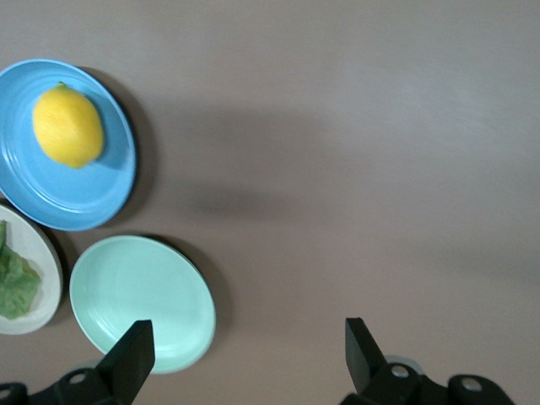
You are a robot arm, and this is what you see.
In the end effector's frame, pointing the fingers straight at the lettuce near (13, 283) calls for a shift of 34 centimeters to the left and 8 centimeters down.
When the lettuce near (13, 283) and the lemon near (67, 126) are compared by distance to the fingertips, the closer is the lemon.
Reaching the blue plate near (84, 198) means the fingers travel 22 centimeters to the left, 4 centimeters up and 24 centimeters forward.
